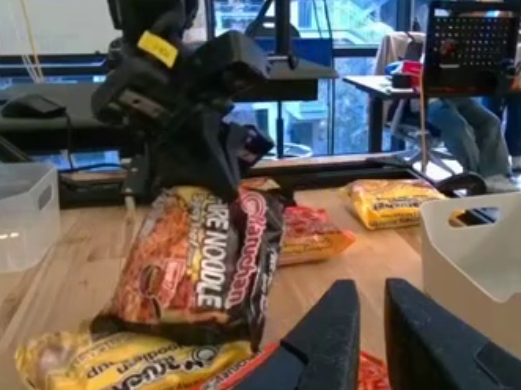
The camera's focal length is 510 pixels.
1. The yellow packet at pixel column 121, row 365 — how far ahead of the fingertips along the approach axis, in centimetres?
Approximately 17.5 cm.
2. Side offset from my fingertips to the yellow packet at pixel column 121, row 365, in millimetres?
Roughly 143 mm left.
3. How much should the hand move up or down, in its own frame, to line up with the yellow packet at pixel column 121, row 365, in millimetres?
It's 150 mm down in the gripper's frame.
